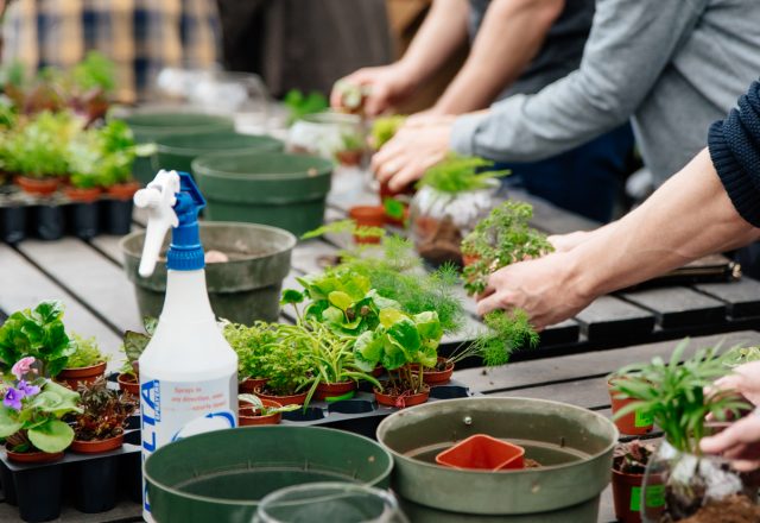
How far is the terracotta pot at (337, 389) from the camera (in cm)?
209.2
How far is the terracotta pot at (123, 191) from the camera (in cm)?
307.2
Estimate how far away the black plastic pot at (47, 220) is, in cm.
302.7
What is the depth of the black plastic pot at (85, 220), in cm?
305.9
